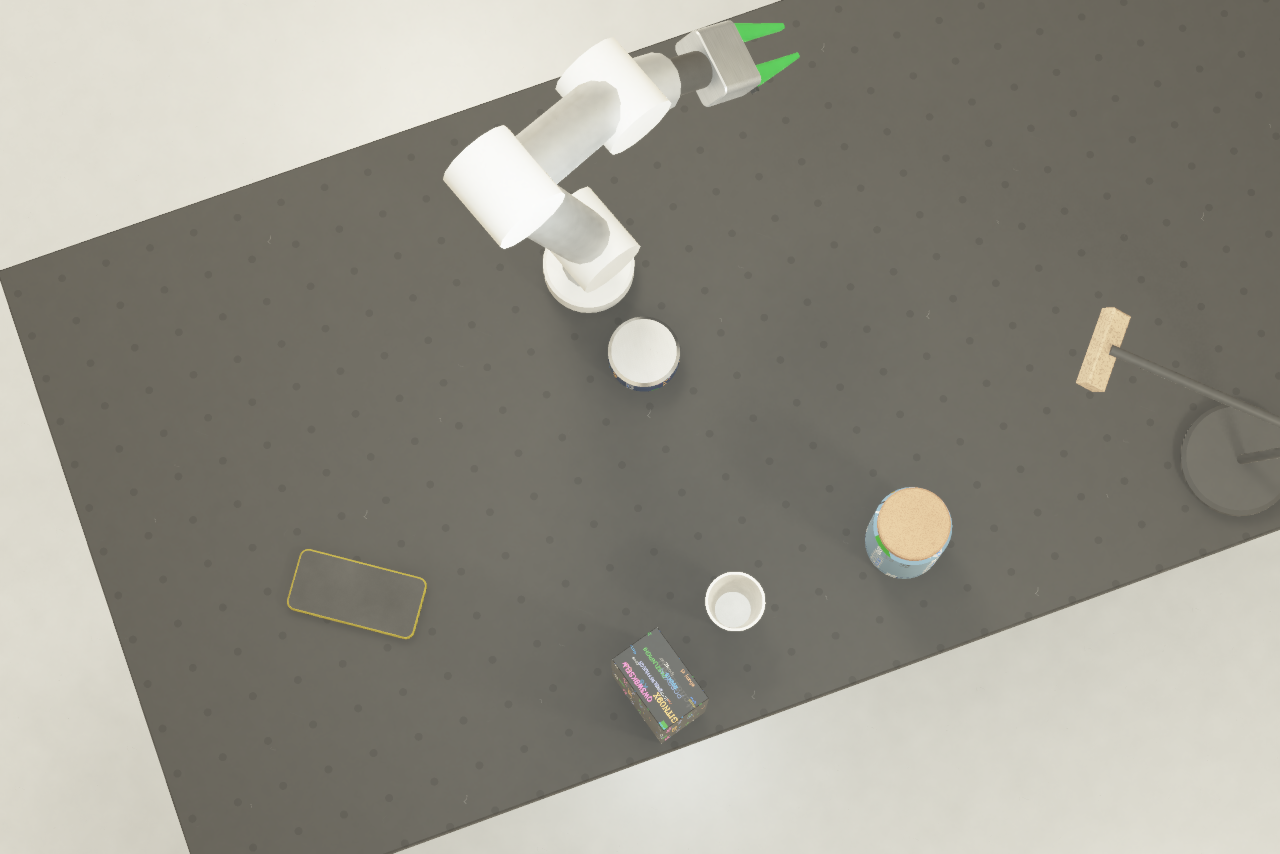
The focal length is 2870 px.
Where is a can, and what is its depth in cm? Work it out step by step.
Pixel: (643, 354)
Endpoints: (644, 317), (644, 391)
Size in the image = 391 - 317 = 74 px
True size ~ 8.8 cm
Distance = focal length * true size / size in the image = 2870 * 8.8 / 74 = 341.3 cm
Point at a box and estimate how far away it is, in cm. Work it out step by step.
Pixel: (659, 685)
Endpoints: (631, 646), (687, 724)
Size in the image = sqrt((687 - 631)**2 + (724 - 646)**2) = 96 px
True size ~ 10.9 cm
Distance = focal length * true size / size in the image = 2870 * 10.9 / 96 = 325.9 cm
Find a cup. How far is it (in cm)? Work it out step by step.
Pixel: (735, 601)
Endpoints: (705, 601), (764, 601)
Size in the image = 764 - 705 = 59 px
True size ~ 6.9 cm
Distance = focal length * true size / size in the image = 2870 * 6.9 / 59 = 335.6 cm
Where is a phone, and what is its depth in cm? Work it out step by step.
Pixel: (357, 594)
Endpoints: (293, 577), (420, 610)
Size in the image = sqrt((420 - 293)**2 + (610 - 577)**2) = 131 px
True size ~ 15.4 cm
Distance = focal length * true size / size in the image = 2870 * 15.4 / 131 = 337.4 cm
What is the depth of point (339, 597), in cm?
333.8
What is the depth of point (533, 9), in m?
4.31
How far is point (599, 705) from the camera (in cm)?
332.4
